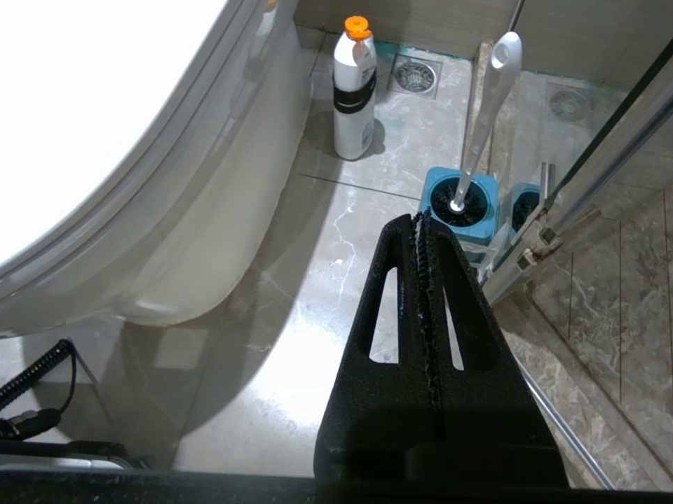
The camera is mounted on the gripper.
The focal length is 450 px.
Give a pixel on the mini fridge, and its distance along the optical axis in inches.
I can't spot any mini fridge.

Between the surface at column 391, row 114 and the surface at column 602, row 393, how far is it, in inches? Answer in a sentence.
The vector from the surface at column 602, row 393 to the surface at column 391, row 114 has a length of 22.8 in.

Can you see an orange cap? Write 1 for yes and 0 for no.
1

